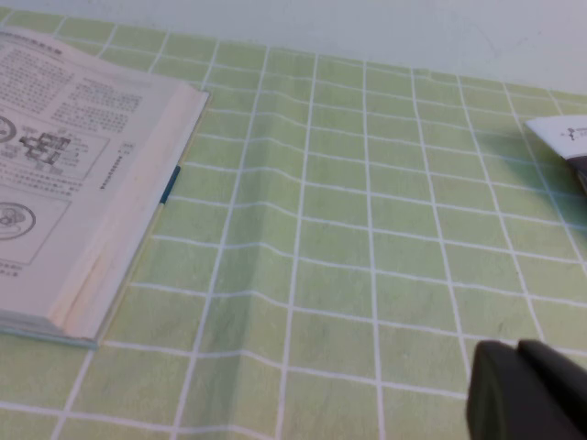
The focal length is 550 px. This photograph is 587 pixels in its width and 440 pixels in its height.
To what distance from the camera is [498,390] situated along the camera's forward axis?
9.7cm

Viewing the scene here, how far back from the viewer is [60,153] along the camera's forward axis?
1.240ft

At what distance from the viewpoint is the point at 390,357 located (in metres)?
0.31

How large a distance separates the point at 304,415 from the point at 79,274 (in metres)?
0.14

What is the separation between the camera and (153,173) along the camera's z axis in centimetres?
38.9

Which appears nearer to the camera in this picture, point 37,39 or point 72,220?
point 72,220

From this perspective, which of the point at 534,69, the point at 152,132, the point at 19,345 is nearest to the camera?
the point at 19,345

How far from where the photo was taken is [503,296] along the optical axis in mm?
362

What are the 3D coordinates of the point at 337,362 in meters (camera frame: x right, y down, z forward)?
(0.025, 0.072, 0.306)

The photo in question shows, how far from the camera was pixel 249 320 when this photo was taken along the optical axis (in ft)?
1.03

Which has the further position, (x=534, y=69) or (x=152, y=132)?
(x=534, y=69)

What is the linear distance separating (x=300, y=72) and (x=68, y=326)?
1.129 feet

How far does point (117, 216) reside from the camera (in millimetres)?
350

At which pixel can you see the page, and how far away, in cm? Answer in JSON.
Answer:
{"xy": [54, 137], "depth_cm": 38.9}

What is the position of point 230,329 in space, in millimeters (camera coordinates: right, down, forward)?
(-34, 54, 310)

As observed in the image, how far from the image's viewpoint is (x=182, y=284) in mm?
330

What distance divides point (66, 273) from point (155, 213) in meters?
0.08

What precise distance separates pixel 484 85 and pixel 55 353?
482 mm
